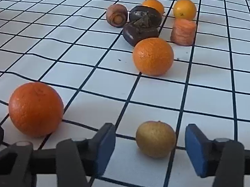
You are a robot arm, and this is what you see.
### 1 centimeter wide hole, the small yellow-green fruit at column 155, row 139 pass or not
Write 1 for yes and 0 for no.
0

